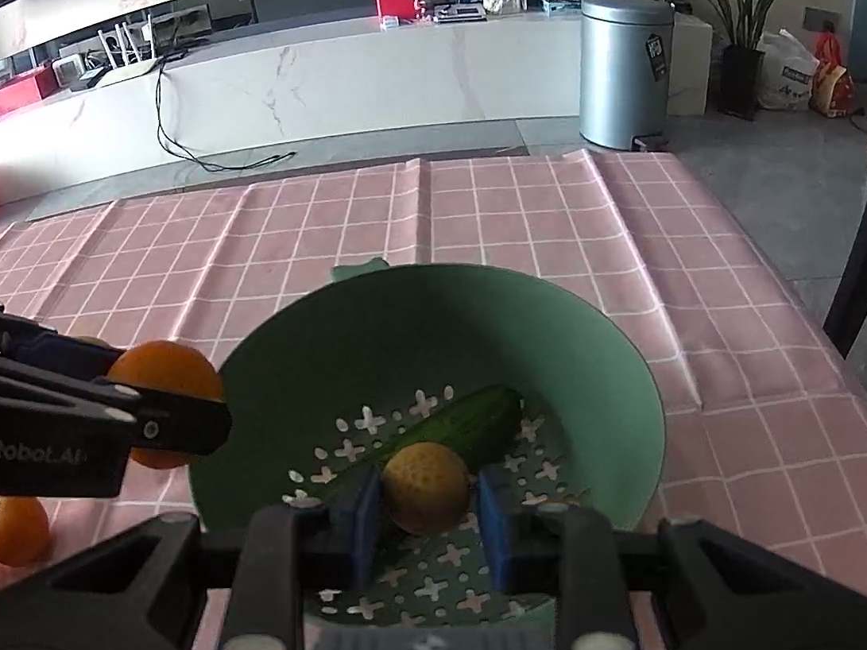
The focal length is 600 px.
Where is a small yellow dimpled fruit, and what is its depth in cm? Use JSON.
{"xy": [423, 477], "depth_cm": 14.2}
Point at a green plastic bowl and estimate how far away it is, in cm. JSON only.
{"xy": [358, 359], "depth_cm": 32.3}
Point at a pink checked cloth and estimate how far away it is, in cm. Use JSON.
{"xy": [777, 453], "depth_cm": 29.1}
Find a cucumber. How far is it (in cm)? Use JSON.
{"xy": [477, 424], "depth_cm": 28.9}
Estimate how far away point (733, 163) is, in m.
1.441
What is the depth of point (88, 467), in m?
0.111
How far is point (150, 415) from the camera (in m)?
0.149
